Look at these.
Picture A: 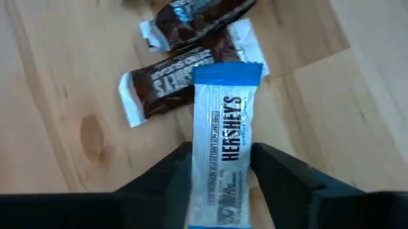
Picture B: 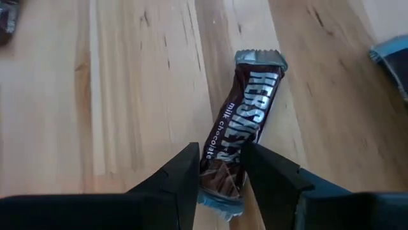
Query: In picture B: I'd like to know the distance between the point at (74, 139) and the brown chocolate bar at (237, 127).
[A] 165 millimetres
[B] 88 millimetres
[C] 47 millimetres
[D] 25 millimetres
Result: B
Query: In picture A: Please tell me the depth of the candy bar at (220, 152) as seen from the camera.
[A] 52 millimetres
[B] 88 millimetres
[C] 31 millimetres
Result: B
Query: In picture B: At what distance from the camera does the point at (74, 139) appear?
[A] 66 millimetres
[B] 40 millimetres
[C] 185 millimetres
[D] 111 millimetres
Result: D
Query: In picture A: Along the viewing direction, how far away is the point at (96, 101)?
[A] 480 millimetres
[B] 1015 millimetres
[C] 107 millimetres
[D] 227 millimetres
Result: C
